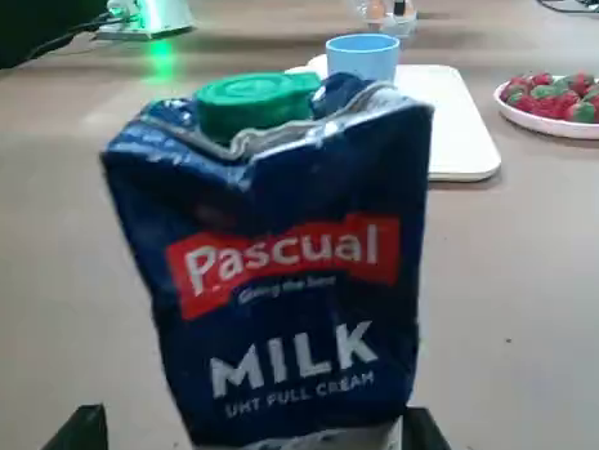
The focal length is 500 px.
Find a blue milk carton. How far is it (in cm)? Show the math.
Location: (286, 301)
Edge pixels: (152, 310), (418, 310)
Span in the image = 418 − 152 = 266 px
True span ≈ 6.3 cm
Distance = focal length × true span / span in the image = 500 × 6.3 / 266 = 11.8 cm
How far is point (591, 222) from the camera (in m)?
0.41
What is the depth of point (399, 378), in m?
0.13
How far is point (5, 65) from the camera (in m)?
0.97
